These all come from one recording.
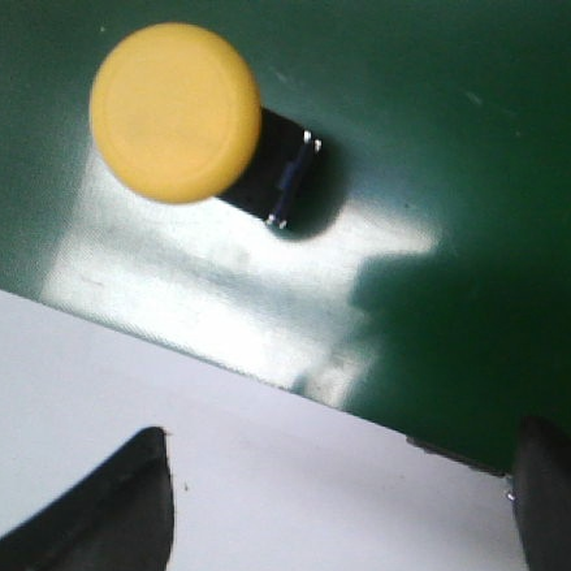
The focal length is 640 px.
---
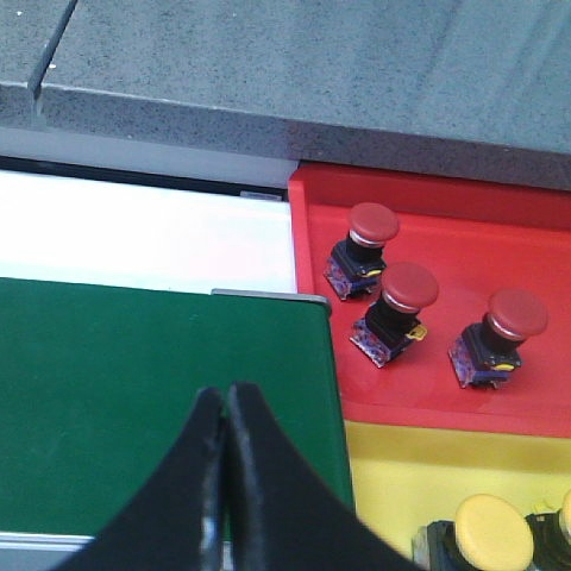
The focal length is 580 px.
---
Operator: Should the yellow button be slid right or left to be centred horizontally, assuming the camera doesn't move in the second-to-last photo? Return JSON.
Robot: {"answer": "right"}
